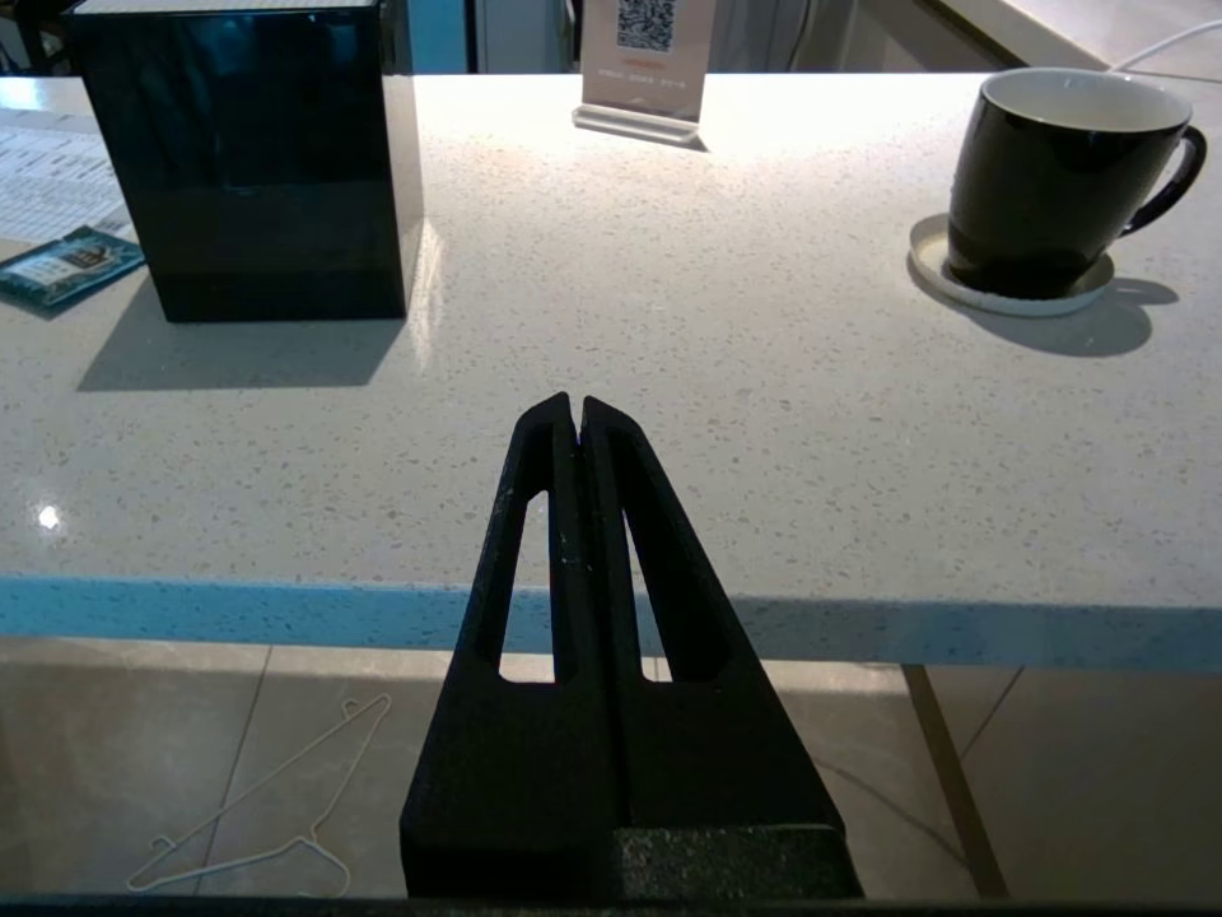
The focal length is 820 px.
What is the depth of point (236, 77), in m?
0.368
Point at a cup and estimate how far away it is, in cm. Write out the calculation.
Pixel: (1058, 177)
Endpoints: (1052, 296), (1097, 73)
Size in the image = √((1097 − 1052)² + (296 − 73)²) = 227 px
Physical size ≈ 11.7 cm
Distance = focal length × physical size ÷ size in the image = 820 × 11.7 ÷ 227 = 42.3 cm
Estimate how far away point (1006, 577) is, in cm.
31.8
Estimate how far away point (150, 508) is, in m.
0.359
